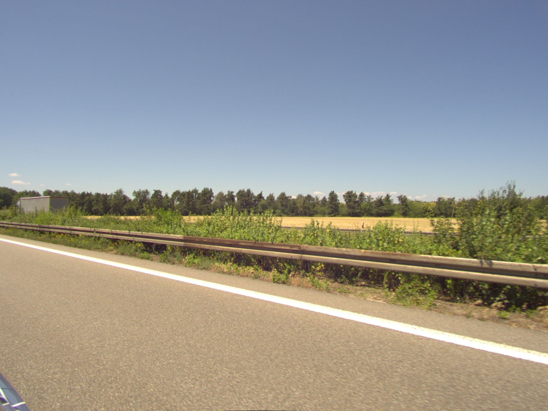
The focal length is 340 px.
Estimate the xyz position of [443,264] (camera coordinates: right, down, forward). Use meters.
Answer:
(2.58, 0.88, 5.32)

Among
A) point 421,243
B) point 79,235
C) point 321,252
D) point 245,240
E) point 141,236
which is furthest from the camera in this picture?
point 79,235

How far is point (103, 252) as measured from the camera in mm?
11682

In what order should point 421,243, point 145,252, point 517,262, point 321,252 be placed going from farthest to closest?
point 145,252, point 321,252, point 421,243, point 517,262

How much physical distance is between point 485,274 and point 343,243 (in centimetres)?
292

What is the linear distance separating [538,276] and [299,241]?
180 inches

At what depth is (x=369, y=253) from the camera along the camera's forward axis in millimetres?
6051

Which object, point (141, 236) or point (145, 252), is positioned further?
point (145, 252)

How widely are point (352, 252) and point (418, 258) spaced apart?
111 centimetres

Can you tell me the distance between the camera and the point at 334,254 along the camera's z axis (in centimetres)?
656

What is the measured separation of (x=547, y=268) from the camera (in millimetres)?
4494

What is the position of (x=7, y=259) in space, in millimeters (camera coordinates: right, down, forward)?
(-8018, 1574, 9999)

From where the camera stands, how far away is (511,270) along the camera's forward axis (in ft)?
15.9

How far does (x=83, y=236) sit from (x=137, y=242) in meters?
4.10

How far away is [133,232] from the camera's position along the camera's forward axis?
1139cm

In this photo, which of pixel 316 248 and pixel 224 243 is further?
pixel 224 243

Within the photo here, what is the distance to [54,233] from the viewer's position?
16.3 m

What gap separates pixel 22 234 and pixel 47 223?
364 centimetres

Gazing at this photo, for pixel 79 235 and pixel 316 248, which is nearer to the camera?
pixel 316 248

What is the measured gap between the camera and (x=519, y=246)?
209 inches

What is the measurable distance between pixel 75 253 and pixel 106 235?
55.6 inches

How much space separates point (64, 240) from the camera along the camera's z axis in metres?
14.8

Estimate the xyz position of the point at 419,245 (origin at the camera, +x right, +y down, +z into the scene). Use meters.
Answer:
(2.46, 0.66, 5.91)
